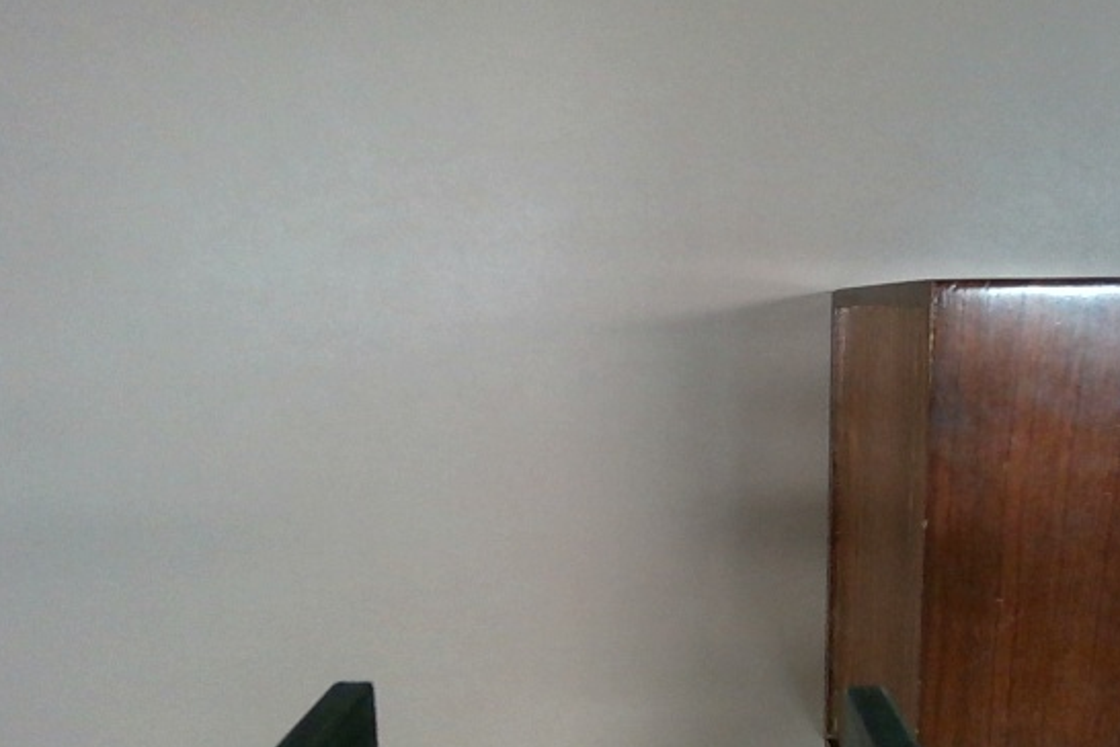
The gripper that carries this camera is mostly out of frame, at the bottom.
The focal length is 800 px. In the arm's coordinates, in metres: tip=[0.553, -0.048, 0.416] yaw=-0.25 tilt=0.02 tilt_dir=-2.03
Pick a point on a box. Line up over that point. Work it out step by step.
Box: at (1104, 540)
Where the gripper would land: (647, 450)
Error right in the picture ≈ 0.221 m
Error up in the picture ≈ -0.018 m
Picture right, in the arm's axes = (cos(yaw), sin(yaw)) = (cos(-0.25), sin(-0.25)) = (0.969, -0.247)
Picture up, in the arm's axes = (-sin(yaw), cos(yaw)) = (0.247, 0.969)
Move = error right × picture right + error up × picture up = 0.221 × (0.969, -0.247) + (-0.018) × (0.247, 0.969) = (0.210, -0.072) m
Goal = tip + move = (0.553, -0.048) + (0.210, -0.072) = (0.763, -0.120) m
Distance to move = √(0.210² + (-0.072)²) = 0.222 m
Lined up to begin with (within 0.02 m)? 0.222 ≥ 0.02, so no
